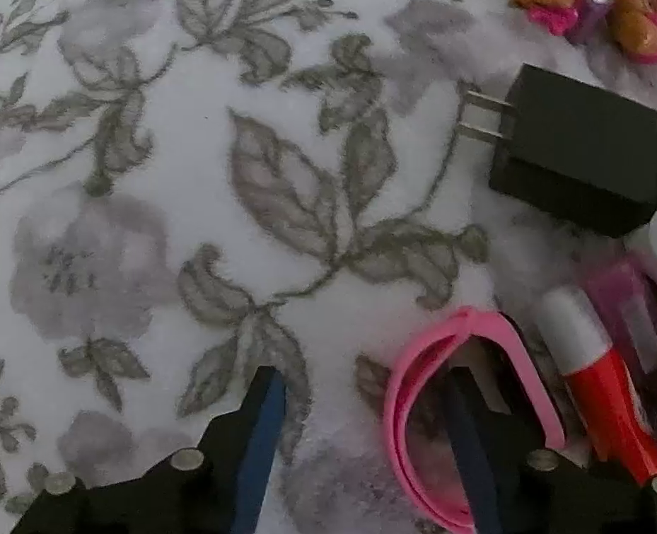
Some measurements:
<question>Say whether pixel <626, 334> is located less than 300 millimeters from the camera that shot this. True or false?</question>
<answer>true</answer>
<question>Find the distance between the pink doll at <602, 8> and the camera.</question>
<answer>about 121 millimeters</answer>
<question>Find the distance between the floral cloth at <114, 221> and the camera.</question>
<answer>about 137 millimeters</answer>
<question>Camera distance of pixel <320, 155>?</question>
<answer>about 138 millimeters</answer>
<question>Is the black charger at <581, 150> out past 80 millimeters from the camera? True or false?</question>
<answer>true</answer>
<question>Give an estimate of the distance between pixel <490, 24> and the black charger at <581, 150>.</question>
<answer>about 75 millimeters</answer>
